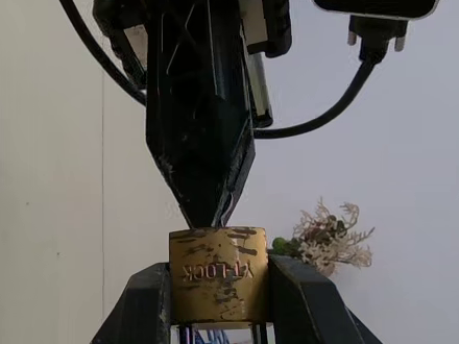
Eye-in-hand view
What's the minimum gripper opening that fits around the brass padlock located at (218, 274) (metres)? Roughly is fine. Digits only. 0.02
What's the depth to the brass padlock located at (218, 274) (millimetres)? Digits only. 93
